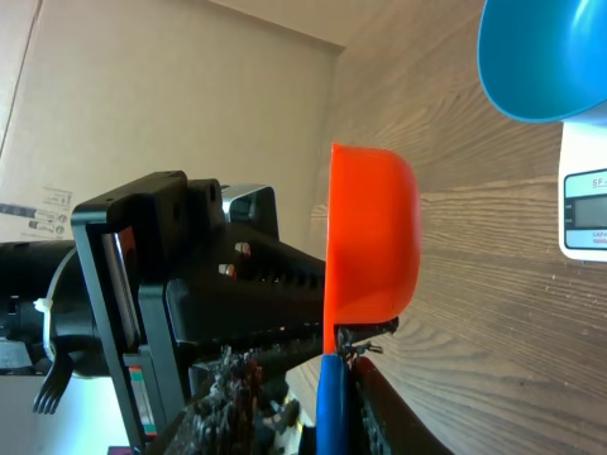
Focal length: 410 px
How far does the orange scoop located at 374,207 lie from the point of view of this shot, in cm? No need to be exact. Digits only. 12
